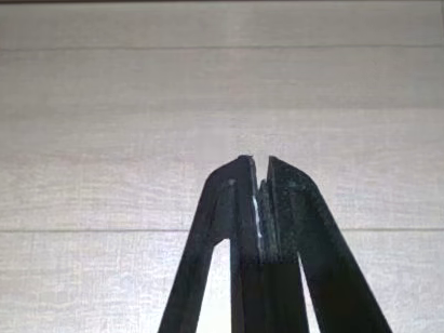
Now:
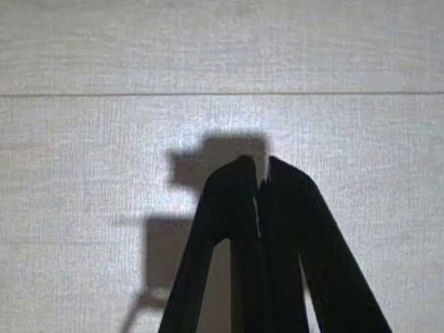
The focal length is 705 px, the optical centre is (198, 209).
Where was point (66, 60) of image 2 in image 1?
[91, 202]
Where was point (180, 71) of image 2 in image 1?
[186, 212]
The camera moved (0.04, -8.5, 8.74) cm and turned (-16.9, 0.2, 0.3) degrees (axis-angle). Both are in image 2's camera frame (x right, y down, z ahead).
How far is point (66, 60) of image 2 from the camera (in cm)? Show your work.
Match in image 1: (91, 202)
Lens distortion: small
Without the rotation = (91, 202) rotated by (16.9, -0.2, -0.3) degrees = (83, -12)
Shift in y = -12 - 60 = -72 px
Pixels from centre = -12 - 209 = -221 px
Depth = (focal length * move down - pixels from centre * move ahead) / shift = (705 * (-8.5) - (-221) * 8.74) / (-72) = (-5992.5 - (-1931.54)) / (-72) = -4060.96 / (-72) = 56.4 cm
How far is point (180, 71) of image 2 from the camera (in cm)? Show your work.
Match in image 1: (186, 212)
Lens distortion: small
Without the rotation = (186, 212) rotated by (16.9, -0.2, -0.3) degrees = (182, -2)
Shift in y = -2 - 71 = -73 px
Pixels from centre = -2 - 209 = -211 px
Depth = (focal length * move down - pixels from centre * move ahead) / shift = (705 * (-8.5) - (-211) * 8.74) / (-73) = (-5992.5 - (-1844.14)) / (-73) = -4148.36 / (-73) = 56.8 cm
